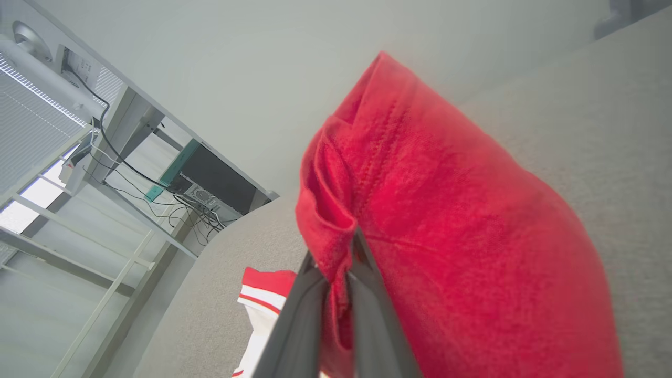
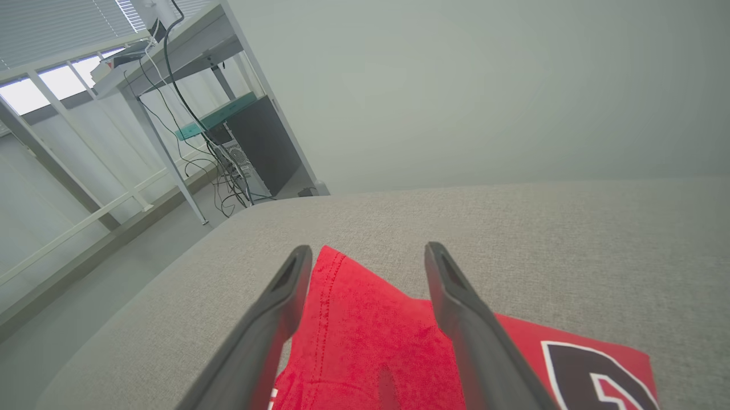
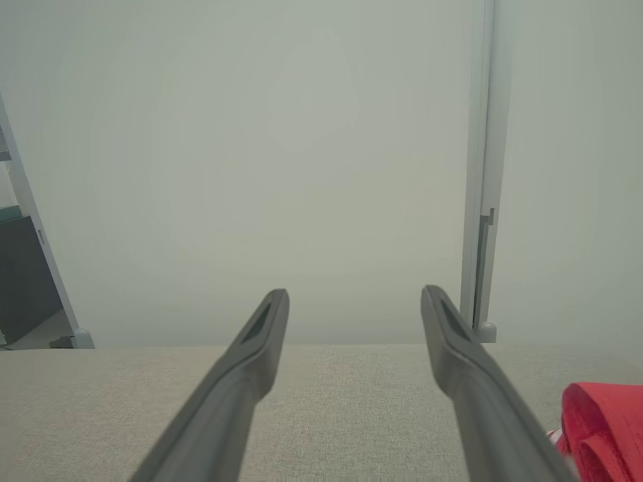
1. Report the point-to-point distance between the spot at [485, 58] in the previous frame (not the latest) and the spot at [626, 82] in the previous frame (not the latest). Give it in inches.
I'd say 9 inches.
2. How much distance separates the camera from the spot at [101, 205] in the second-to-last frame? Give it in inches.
68 inches from the camera.
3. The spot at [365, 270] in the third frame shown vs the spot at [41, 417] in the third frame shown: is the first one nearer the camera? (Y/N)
N
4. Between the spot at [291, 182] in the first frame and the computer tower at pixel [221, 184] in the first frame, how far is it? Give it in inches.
Close to 33 inches.
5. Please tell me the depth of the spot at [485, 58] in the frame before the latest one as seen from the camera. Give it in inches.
19 inches or so.
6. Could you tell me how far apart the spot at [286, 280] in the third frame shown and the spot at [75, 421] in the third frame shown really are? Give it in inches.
That's roughly 17 inches.
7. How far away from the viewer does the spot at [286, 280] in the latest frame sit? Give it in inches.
Roughly 29 inches.
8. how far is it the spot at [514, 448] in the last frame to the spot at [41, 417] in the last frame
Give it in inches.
That's roughly 20 inches.
